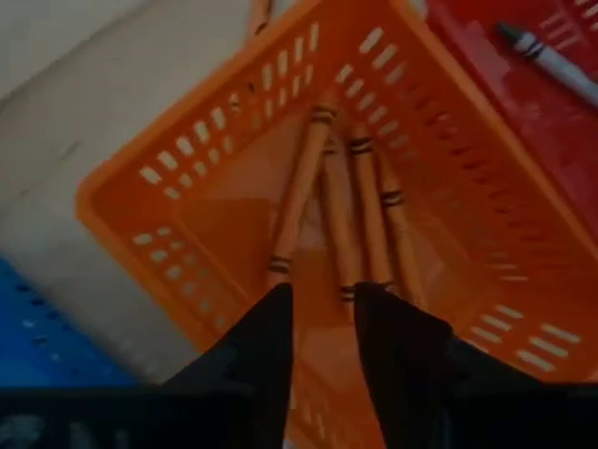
[INFO] claw tip to the grey-white crayon @ [522, 39] distance (cm): 15.4
[INFO] L/R of the small orange slotted plastic basket @ [536, 299] w.r.t. gripper: right
[INFO] measured fingertip distance to the orange crayon @ [323, 112] (cm): 8.6
[INFO] Hand cam up/down from the gripper axis for the small orange slotted plastic basket @ [536, 299]: down
